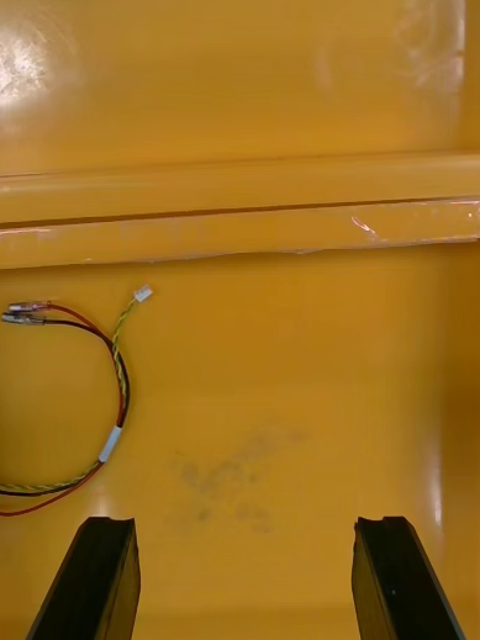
1. Determine the additional camera distance of the point at <362, 454> over the point at <49, 88>. Reply in plain English.
2.0 in, approximately.
2. Estimate depth: the point at <471, 349>. Reply in plain English.
Depth: 10.2 in.
3. Which of the point at <70, 67> and the point at <205, 480> is at the greater distance from the camera? Reply in plain English.
The point at <205, 480> is further.
4. how far away is the point at <73, 465> from the camera in this shot
Reply in plain English.
11.1 in or so.
5. Find out if the point at <439, 290> is farther than 8 in from the camera
Reply YES or NO.
YES
